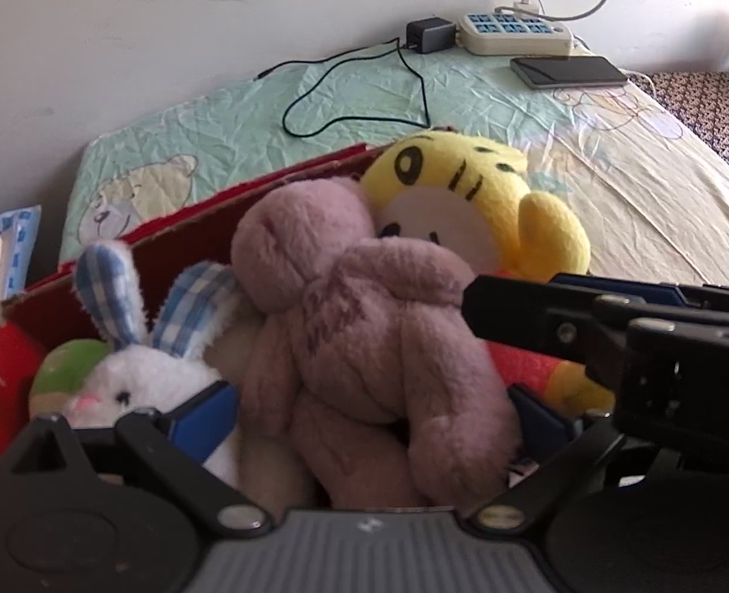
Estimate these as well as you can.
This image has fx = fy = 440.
Question: Can you tell how far the fuzzy mauve plush bear @ x=359, y=325 is from the camera? (Unit: m) Answer in JSON.
Answer: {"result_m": 0.150}

Question: What depth would a depth sensor at the camera report for the point at x=234, y=317? (Unit: m) Answer in JSON.
Answer: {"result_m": 0.174}

Question: Of the point at x=62, y=309 and the point at x=274, y=235, which has the smaller depth? Answer in JSON.
Answer: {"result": "point at x=274, y=235"}

Question: distance the point at x=234, y=317 and the fuzzy mauve plush bear @ x=359, y=325
(Unit: m) Answer in JSON.
Answer: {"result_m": 0.056}

